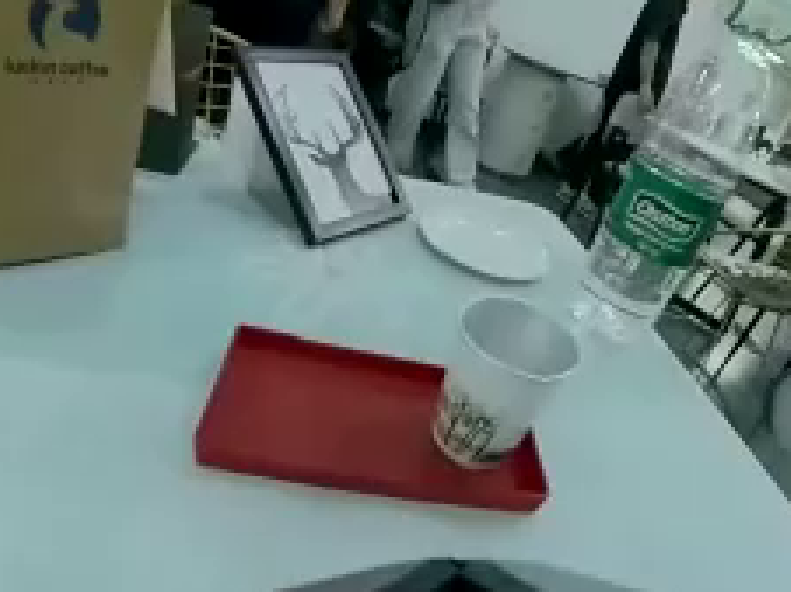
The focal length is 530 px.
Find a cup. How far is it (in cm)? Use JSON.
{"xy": [505, 380], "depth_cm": 26.2}
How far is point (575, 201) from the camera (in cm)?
291.5
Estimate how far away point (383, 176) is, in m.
0.558
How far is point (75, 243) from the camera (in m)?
0.338
